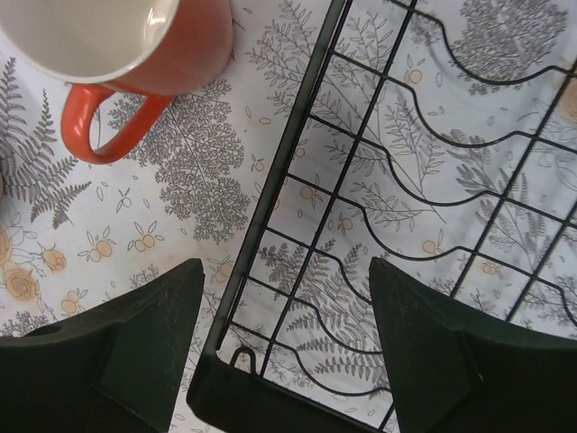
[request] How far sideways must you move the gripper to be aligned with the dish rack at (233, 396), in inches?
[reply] 1.6 inches to the left
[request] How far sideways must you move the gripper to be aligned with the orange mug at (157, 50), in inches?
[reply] 1.9 inches to the left
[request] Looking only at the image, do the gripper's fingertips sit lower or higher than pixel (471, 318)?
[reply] higher
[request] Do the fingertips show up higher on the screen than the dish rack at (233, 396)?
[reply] yes
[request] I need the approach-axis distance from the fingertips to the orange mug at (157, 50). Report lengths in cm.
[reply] about 4.9 centimeters
